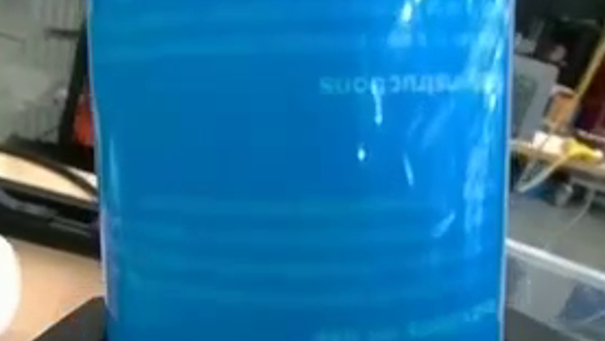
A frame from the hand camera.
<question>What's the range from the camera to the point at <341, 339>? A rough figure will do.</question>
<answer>~7cm.</answer>
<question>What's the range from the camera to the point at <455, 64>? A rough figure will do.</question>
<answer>~7cm.</answer>
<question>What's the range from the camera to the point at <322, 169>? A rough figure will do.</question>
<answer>~7cm.</answer>
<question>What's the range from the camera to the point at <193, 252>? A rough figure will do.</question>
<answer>~7cm.</answer>
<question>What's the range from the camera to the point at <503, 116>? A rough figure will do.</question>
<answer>~8cm.</answer>
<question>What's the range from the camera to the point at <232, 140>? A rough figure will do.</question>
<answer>~7cm.</answer>
